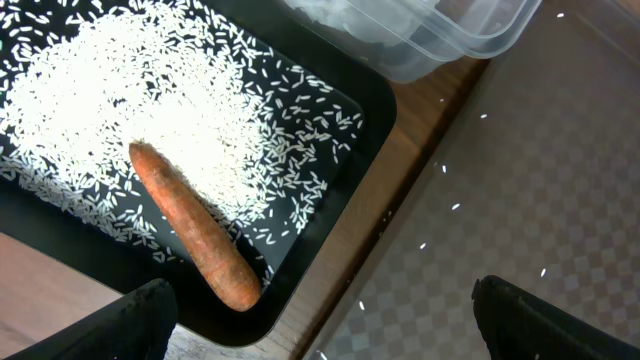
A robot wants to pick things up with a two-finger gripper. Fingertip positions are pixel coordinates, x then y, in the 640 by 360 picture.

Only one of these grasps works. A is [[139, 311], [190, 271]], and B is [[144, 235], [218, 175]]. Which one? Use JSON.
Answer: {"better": "B", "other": "misses"}

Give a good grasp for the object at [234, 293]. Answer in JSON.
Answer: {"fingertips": [[167, 242], [223, 200]]}

